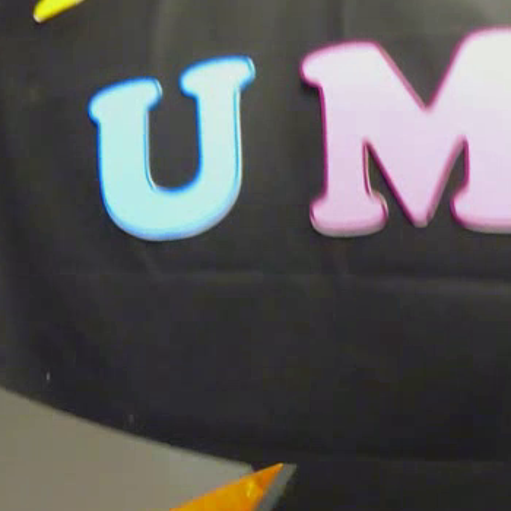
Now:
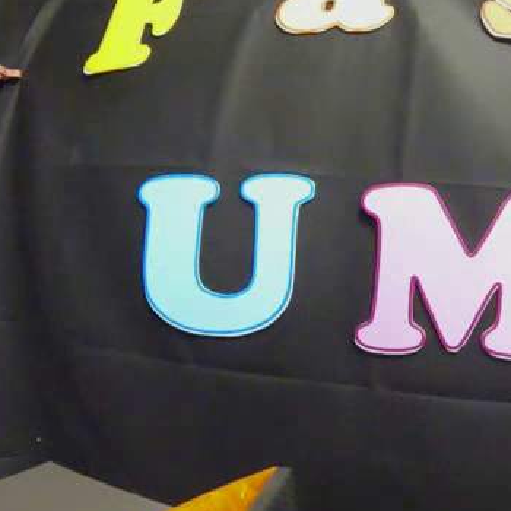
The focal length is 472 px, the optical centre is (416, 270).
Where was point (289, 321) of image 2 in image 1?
[243, 210]
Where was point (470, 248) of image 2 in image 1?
[426, 102]
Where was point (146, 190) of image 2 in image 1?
[95, 106]
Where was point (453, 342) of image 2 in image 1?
[419, 213]
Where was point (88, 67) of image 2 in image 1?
[38, 15]
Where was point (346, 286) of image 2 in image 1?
[297, 164]
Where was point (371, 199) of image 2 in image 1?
[311, 66]
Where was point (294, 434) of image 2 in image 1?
[266, 339]
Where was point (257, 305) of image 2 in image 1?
[209, 197]
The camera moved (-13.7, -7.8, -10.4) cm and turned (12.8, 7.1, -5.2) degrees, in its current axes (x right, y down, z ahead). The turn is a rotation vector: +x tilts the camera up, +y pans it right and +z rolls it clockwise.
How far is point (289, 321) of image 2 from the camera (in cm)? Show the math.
Same point in image 1: (243, 210)
Lens distortion: too large to triangulate
Depth: about 77.4 cm
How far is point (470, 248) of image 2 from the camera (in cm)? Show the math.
Same point in image 1: (426, 102)
Lens distortion: too large to triangulate
Depth: about 77.4 cm
